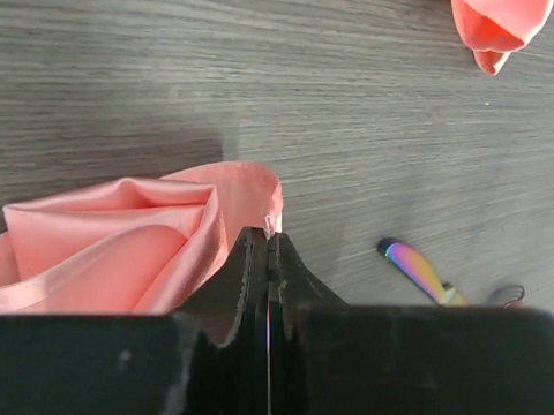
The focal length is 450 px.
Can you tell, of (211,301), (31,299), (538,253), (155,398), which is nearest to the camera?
(155,398)

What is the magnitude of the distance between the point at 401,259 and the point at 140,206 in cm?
17.3

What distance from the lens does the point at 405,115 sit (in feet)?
0.774

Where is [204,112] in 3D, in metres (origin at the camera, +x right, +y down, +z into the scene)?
(-0.027, -0.036, 0.171)

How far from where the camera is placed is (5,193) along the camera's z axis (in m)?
0.143

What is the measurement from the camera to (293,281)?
0.099 meters

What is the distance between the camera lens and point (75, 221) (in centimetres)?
14.7

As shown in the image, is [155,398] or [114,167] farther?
[114,167]

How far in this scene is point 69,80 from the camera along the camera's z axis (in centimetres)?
14.0

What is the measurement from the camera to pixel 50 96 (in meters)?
0.139

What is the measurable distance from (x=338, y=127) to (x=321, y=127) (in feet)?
0.033

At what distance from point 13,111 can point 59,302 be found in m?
0.059

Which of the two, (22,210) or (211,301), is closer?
(211,301)

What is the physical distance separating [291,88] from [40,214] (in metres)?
0.106

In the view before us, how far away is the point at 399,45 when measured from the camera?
8.37 inches

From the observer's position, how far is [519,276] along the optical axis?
415 millimetres

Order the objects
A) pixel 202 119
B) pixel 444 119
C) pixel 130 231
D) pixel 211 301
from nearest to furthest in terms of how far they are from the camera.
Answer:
pixel 211 301 → pixel 130 231 → pixel 202 119 → pixel 444 119

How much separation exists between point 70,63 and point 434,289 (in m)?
0.269

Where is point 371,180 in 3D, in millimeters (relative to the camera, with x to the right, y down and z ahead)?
(50, -15, 242)

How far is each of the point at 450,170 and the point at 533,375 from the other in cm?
26.6

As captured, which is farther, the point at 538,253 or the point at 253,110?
the point at 538,253

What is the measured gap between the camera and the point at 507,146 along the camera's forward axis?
12.14 inches

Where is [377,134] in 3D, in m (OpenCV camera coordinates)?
(0.052, -0.037, 0.230)
